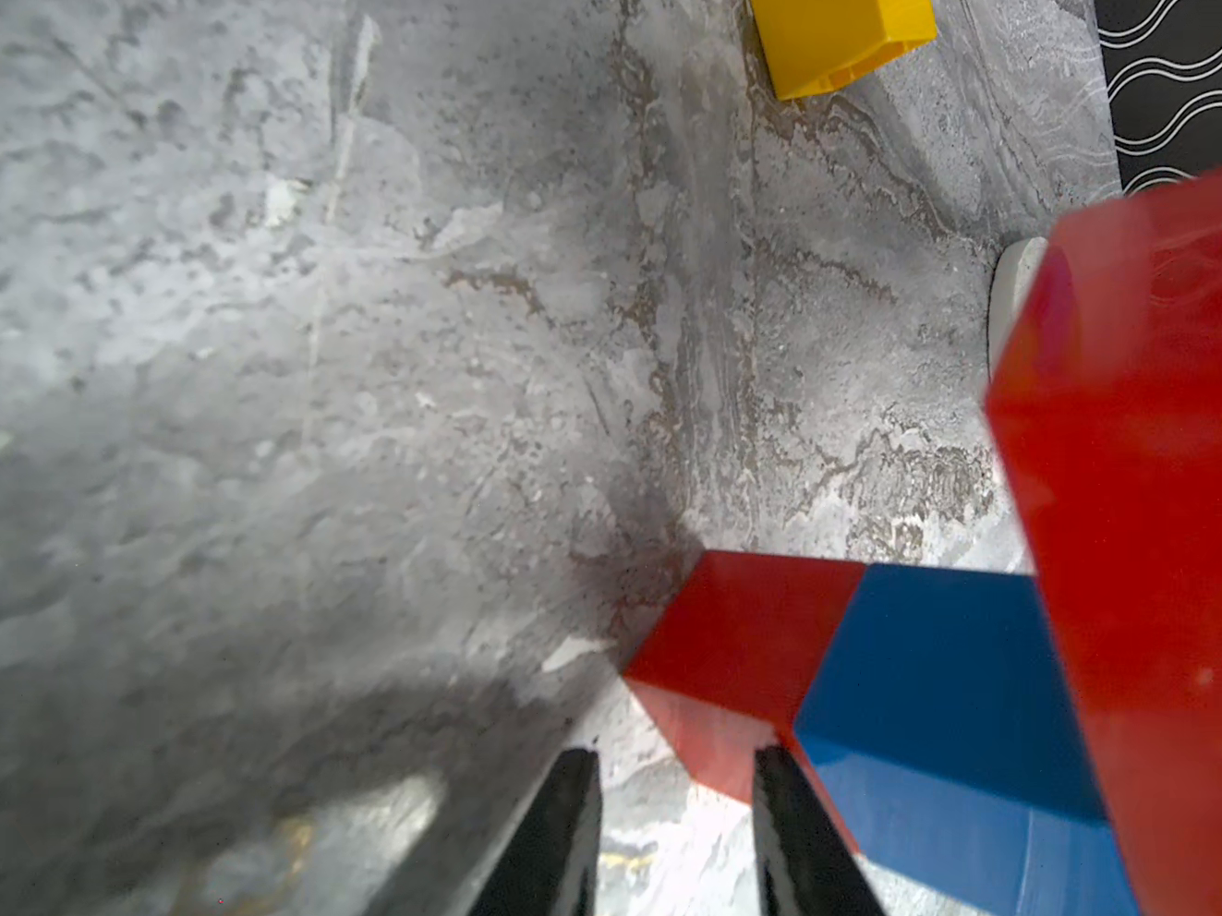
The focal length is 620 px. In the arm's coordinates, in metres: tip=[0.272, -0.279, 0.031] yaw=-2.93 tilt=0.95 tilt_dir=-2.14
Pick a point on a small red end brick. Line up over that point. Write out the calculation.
Small red end brick: pixel (731, 642)
Spot straight below the gripper: (596, 751)
Error right in the picture ≈ 0.014 m
Error up in the picture ≈ 0.018 m
Picture right, in the arm's axes = (cos(yaw), sin(yaw)) = (cos(-2.93), sin(-2.93)) = (-0.978, -0.210)
Picture up, in the arm's axes = (-sin(yaw), cos(yaw)) = (0.210, -0.978)
Move = error right × picture right + error up × picture up = 0.014 × (-0.978, -0.210) + 0.018 × (0.210, -0.978) = (-0.010, -0.021) m
Goal = tip + move = (0.272, -0.279) + (-0.010, -0.021) = (0.262, -0.300) m
Distance to move = √((-0.010)² + (-0.021)²) = 0.023 m
Lined up before the move (within 0.02 m)? 0.023 ≥ 0.02, so no
